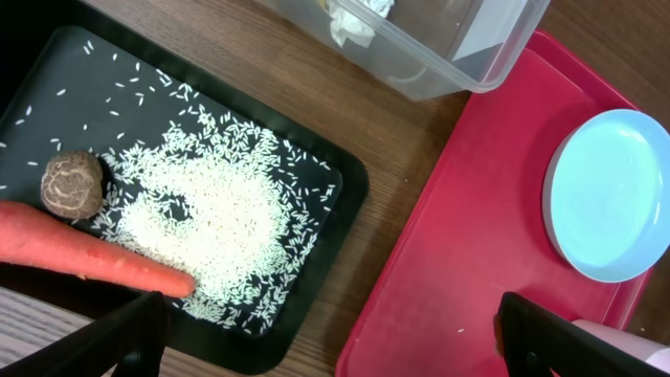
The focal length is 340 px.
The vertical direction in the image that takes the gripper away from the black tray at column 249, row 355 is up.
The photo shows the carrot, relative to the light blue plate at column 605, row 200, on the left.
Toward the black tray at column 249, row 355, the light blue plate at column 605, row 200 must move in the image in this vertical direction: down.
The sideways direction that takes the gripper away from the black tray at column 249, row 355 is right.
In image terms, the vertical direction the carrot must move to reach the black tray at column 249, row 355 is down.
toward the light blue plate at column 605, row 200, the camera-relative depth direction for the carrot: farther
